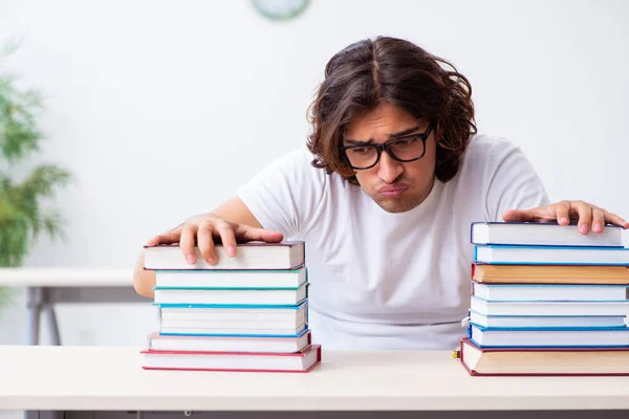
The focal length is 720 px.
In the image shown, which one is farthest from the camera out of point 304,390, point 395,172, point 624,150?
point 624,150

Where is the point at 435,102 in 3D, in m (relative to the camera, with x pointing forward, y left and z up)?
(1.52, -0.26, 0.23)

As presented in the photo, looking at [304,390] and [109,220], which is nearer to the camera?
[304,390]

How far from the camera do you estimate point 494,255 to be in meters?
1.04

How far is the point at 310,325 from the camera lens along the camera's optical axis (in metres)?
1.75

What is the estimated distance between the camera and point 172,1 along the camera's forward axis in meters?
4.14

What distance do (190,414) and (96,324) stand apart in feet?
11.2

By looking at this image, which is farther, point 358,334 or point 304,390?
point 358,334

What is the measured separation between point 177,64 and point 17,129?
3.19 feet

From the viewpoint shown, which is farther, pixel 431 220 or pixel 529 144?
pixel 529 144

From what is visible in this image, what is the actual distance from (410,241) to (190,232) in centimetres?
63

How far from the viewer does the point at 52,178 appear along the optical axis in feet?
13.7

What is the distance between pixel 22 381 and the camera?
3.34 ft

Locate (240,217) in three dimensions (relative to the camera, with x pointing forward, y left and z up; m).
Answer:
(1.59, 0.16, -0.02)

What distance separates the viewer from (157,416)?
119 centimetres

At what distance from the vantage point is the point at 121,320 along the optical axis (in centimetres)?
431

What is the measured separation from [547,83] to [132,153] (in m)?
2.39

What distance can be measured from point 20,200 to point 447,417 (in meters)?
3.54

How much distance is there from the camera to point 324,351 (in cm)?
124

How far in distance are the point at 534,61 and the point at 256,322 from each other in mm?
3332

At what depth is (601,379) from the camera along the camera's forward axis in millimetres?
1020

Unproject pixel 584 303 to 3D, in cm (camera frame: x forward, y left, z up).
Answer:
(104, -39, -14)

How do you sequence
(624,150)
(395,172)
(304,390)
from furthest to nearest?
(624,150) → (395,172) → (304,390)
